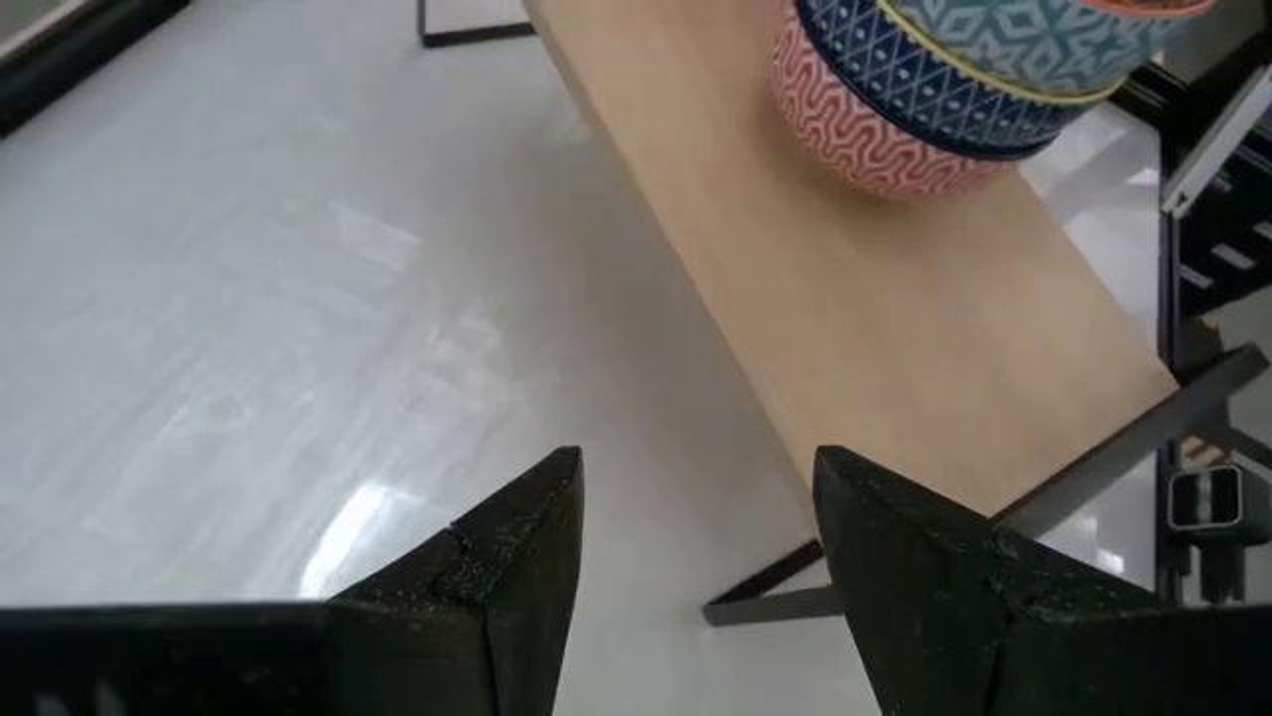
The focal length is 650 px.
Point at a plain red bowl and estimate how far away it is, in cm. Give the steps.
Location: (871, 152)
Edge pixels: (774, 57), (953, 189)
Size in the image = sqrt((953 - 774)**2 + (189 - 57)**2) = 222 px
Real size ~ 8.1 cm
Distance from the camera = focal length * real size / size in the image = 650 * 8.1 / 222 = 23.7 cm
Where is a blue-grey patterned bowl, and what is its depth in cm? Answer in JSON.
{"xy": [951, 102], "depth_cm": 19.8}
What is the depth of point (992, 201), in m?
0.295
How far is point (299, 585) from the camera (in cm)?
28.5
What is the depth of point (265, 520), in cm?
29.2
